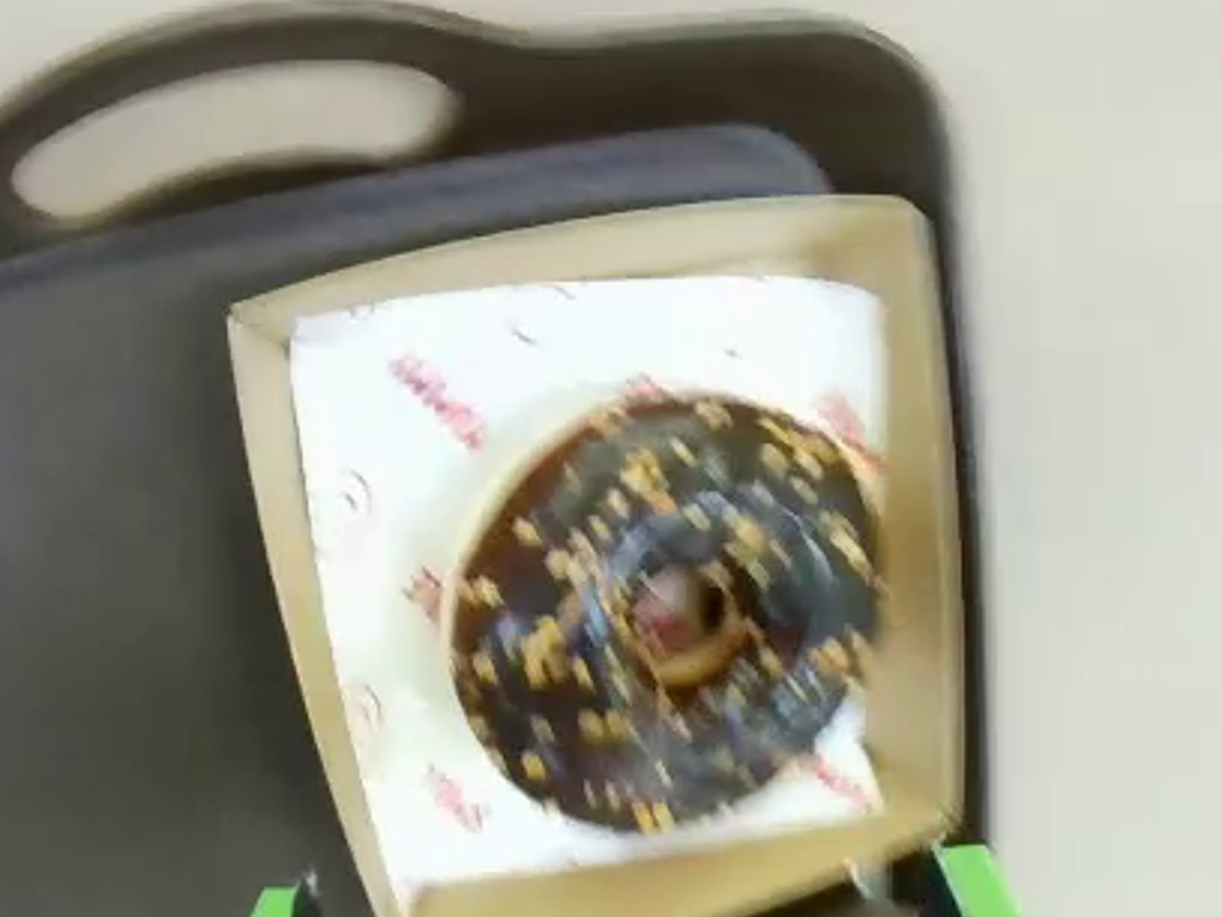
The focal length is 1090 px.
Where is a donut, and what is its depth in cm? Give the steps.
Position in the image: (663, 615)
Opposite edges: (525, 789), (807, 427)
Apparent size = √((807 − 525)² + (789 − 427)²) = 459 px
Actual size ≈ 9.1 cm
Distance = focal length × actual size ÷ apparent size = 1090 × 9.1 ÷ 459 = 21.6 cm
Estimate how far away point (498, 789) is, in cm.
23.5
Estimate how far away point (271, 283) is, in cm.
20.7
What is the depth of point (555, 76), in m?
0.196
